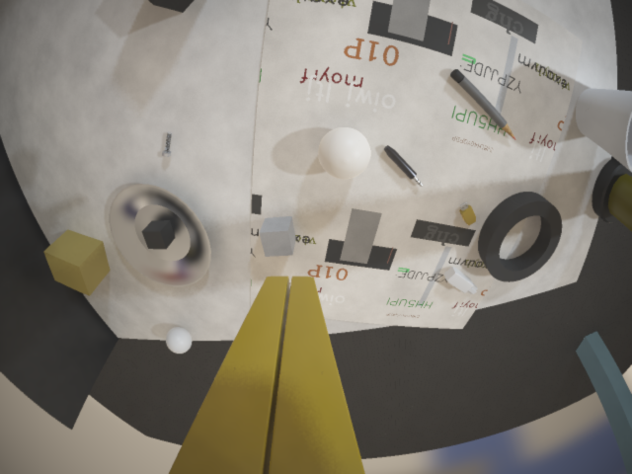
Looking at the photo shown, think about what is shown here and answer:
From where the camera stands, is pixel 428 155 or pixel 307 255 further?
pixel 307 255

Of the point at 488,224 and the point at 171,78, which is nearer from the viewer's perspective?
the point at 171,78

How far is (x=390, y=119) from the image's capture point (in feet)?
0.752

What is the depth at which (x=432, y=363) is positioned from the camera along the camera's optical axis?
1.710 m

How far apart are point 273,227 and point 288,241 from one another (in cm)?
2.0

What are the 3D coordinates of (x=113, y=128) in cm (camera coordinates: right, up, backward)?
(-22.0, 11.7, -23.8)

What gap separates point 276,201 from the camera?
279 millimetres

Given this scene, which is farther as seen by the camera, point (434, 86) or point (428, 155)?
point (428, 155)

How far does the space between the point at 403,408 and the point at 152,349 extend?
7.086 ft

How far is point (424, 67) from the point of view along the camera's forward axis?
201mm

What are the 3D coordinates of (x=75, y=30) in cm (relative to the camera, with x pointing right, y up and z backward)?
(-26.3, 22.6, -17.1)

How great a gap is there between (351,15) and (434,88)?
95mm

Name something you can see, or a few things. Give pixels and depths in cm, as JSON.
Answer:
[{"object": "plug", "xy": [402, 164], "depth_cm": 24.2}, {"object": "pen", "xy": [481, 101], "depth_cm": 20.2}, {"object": "bolt", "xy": [167, 145], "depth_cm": 24.4}, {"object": "plate", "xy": [182, 250], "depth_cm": 31.6}, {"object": "ball", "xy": [344, 153], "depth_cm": 20.7}, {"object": "block", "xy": [277, 236], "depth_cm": 26.7}]

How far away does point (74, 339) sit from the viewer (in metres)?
0.361

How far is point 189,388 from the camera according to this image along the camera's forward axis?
84.87 inches

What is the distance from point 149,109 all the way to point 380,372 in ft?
6.457

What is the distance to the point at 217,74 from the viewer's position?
0.213 m

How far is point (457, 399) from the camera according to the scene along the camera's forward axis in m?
2.070
